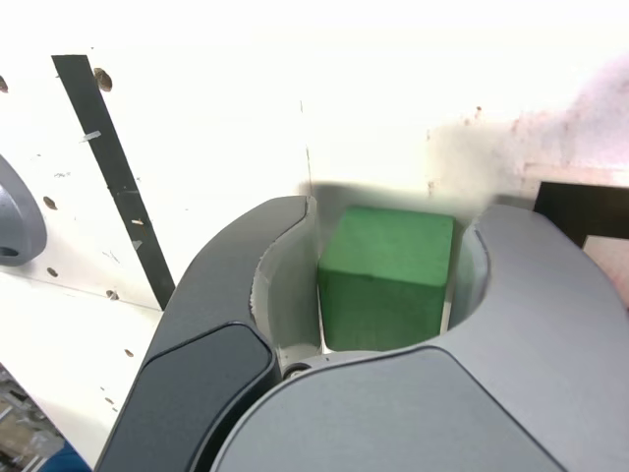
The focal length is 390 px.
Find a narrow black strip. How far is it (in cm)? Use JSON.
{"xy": [73, 68], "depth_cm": 16.1}
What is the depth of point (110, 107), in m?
0.166
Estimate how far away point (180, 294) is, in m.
0.084
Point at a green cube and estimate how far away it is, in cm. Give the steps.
Pixel: (385, 260)
Opposite edges: (317, 274), (444, 289)
Apparent size = sqrt((444 - 317)^2 + (289 - 274)^2) = 128 px
Actual size ≈ 3.8 cm
Depth = focal length * actual size / apparent size = 390 * 3.8 / 128 = 11.6 cm
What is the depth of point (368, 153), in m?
0.137
